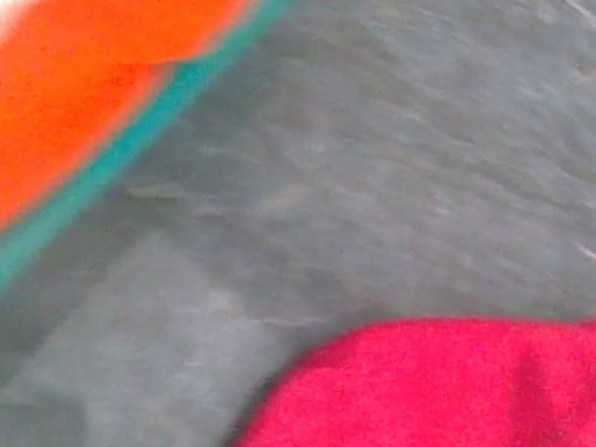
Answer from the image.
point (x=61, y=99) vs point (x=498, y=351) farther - point (x=498, y=351)
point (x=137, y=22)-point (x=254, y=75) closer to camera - point (x=137, y=22)
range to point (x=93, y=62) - 5in
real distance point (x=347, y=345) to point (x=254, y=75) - 4in
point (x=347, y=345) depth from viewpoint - 10in
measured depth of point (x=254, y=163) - 11in
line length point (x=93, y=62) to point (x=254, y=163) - 6in
